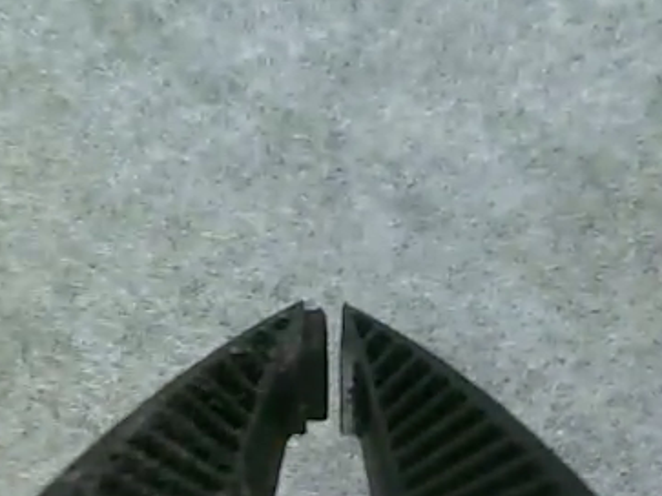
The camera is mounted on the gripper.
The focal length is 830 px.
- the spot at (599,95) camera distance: 17 centimetres
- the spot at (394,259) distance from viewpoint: 18 centimetres
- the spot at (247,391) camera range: 11 centimetres
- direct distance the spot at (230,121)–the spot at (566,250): 8 centimetres
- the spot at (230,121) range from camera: 17 centimetres
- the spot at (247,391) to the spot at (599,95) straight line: 10 centimetres
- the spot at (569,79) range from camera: 17 centimetres
